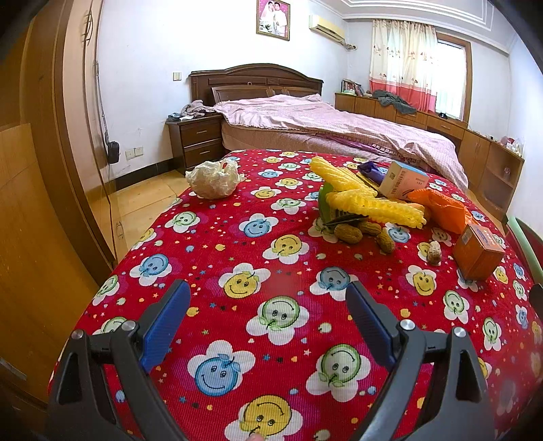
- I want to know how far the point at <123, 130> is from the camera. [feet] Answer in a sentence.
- The depth of the point at <123, 130> is 4.6 feet.
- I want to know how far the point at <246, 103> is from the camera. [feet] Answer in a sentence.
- The depth of the point at <246, 103> is 6.1 feet.
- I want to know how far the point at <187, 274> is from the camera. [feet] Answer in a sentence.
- The depth of the point at <187, 274> is 0.5 feet.
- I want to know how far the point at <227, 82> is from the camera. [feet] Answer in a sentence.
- The depth of the point at <227, 82> is 6.0 feet.
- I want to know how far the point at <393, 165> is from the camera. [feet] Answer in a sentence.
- The depth of the point at <393, 165> is 0.8 feet.
